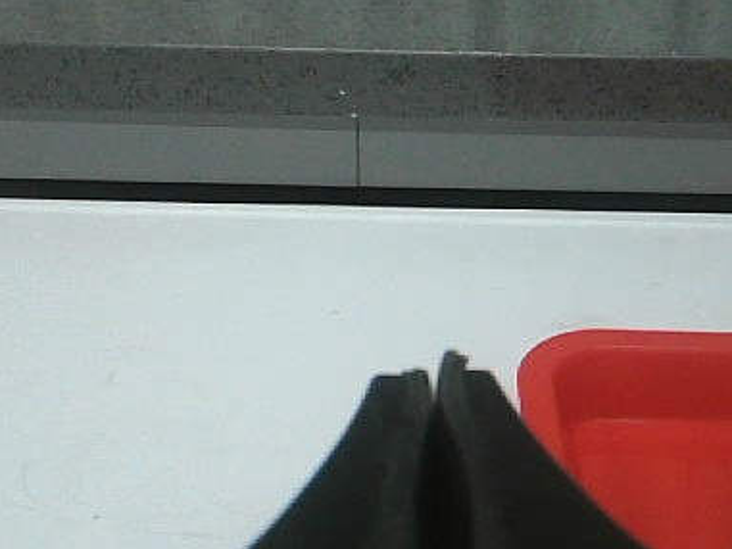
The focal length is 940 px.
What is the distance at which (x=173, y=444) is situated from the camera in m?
0.39

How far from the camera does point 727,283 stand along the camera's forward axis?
482 mm

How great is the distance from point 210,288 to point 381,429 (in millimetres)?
394

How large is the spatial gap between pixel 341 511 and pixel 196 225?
47.7 cm

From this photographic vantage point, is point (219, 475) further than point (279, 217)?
No

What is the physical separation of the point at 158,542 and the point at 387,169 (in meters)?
0.29

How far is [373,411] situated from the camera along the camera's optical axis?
10.9 cm

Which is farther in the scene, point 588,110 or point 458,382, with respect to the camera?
point 588,110

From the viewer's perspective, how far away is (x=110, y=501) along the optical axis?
1.189 feet

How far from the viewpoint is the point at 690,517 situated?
1.115 feet

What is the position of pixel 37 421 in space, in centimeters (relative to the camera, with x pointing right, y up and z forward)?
(-13.4, -6.0, 40.4)

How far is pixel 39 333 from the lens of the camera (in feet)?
1.51

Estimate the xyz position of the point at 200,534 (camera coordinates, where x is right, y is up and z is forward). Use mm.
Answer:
(-58, -92, 347)

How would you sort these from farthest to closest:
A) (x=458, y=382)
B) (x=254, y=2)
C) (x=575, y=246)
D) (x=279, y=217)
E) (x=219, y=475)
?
(x=254, y=2)
(x=279, y=217)
(x=575, y=246)
(x=219, y=475)
(x=458, y=382)

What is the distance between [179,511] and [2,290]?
0.20 m

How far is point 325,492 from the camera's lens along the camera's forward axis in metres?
0.09

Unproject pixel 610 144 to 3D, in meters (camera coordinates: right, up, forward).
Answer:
(0.145, 0.077, 0.547)

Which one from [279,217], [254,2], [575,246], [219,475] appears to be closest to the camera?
[219,475]

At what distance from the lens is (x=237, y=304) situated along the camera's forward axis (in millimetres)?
477

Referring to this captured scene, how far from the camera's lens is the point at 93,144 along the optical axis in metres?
0.57

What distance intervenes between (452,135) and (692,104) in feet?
0.45

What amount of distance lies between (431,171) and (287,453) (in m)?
0.24

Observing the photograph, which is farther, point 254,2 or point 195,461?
point 254,2
